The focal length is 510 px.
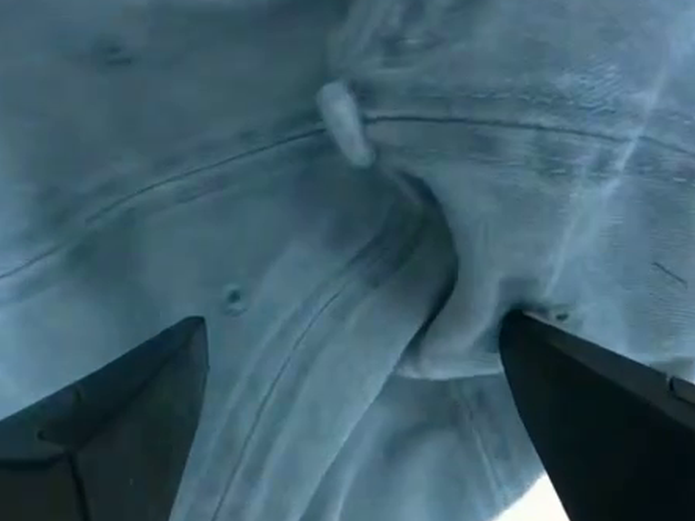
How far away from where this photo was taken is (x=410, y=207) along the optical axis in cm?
11.8

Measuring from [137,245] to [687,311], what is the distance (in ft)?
0.44

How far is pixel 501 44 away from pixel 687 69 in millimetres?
42

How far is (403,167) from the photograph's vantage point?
0.351 feet

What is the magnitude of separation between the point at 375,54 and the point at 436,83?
1.4 cm

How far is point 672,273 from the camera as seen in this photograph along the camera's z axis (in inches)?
4.62

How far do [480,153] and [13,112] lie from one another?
4.30 inches

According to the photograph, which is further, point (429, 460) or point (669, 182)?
point (429, 460)

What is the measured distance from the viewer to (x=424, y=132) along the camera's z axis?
10.0 cm

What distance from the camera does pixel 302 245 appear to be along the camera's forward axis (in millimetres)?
125

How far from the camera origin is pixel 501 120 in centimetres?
9.4

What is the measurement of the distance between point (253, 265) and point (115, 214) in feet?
0.12

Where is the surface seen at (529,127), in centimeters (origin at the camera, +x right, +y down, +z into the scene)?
(3.3, -2.4, 9.4)

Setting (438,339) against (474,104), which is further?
(438,339)

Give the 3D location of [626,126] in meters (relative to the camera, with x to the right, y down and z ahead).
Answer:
(0.053, -0.025, 0.098)

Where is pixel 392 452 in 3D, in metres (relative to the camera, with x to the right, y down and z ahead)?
(0.012, 0.051, 0.136)

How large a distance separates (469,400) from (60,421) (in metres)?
0.10

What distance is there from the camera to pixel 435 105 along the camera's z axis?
0.10 metres

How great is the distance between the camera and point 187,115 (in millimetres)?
120

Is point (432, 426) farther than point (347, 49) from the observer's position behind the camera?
Yes

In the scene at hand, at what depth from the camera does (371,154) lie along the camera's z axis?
0.11 meters
